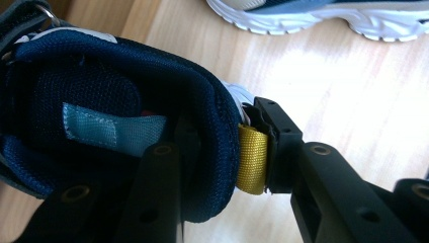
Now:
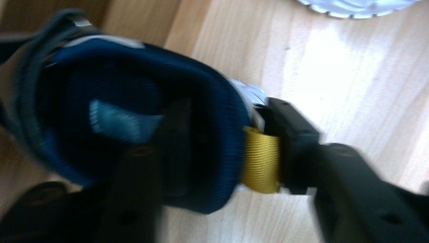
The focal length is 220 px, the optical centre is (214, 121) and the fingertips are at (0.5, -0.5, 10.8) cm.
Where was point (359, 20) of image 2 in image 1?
[275, 36]
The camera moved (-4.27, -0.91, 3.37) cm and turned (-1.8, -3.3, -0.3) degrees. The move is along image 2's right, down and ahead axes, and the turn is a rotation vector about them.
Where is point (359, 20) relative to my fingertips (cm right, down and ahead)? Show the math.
In image 1: (275, 36)
Lens distortion: small
Without the rotation = (275, 36) rotated by (1.8, 3.3, 0.3) degrees = (290, 27)
Disparity in x = 290 − 359 = -69 px
Pixels from centre = 290 − 214 = 76 px
Depth = (focal length × move right − pixels from centre × move ahead) / disparity = (220 × (-4.27) − 76 × 3.37) / (-69) = (-939.4 − 256.12) / (-69) = -1195.52 / (-69) = 17.3 cm
Right of the camera ≈ 11.5 cm
Down from the camera ≈ -8.1 cm
From the fingertips = (right, down, depth) − fingertips = (11.5, -8.1, 17.3) − (0.5, -0.5, 10.8) = (11.0, -7.6, 6.5) cm
Between the fingers? no
